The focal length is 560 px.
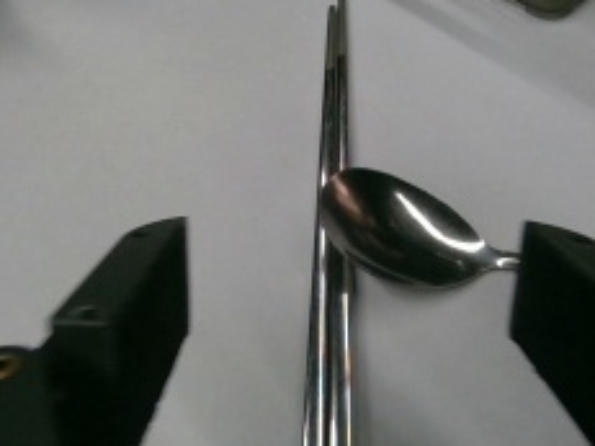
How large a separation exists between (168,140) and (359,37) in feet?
0.285

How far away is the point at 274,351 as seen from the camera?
0.510 feet

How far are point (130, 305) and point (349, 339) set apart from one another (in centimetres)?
9.3

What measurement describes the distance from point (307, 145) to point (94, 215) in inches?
3.07

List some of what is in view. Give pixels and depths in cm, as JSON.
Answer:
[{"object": "chopsticks", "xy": [330, 292], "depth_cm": 16.2}, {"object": "spoon bowl", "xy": [395, 225], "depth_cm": 15.5}]

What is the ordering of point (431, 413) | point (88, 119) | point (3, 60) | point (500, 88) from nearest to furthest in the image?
point (431, 413) → point (500, 88) → point (88, 119) → point (3, 60)

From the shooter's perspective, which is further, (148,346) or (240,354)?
(240,354)

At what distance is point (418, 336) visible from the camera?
152mm

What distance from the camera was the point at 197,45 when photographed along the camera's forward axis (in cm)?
23.8

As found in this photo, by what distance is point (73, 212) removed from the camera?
196mm

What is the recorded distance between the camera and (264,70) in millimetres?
222

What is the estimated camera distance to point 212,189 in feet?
0.630

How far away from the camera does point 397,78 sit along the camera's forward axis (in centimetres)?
20.8

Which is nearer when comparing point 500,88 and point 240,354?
point 240,354

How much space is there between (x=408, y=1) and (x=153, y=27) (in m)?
0.113

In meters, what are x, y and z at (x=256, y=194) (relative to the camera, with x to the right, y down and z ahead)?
(-0.014, -0.010, 0.188)

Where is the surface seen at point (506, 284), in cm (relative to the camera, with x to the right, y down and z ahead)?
(5.8, 1.7, 15.6)

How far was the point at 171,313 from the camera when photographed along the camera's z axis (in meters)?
0.088
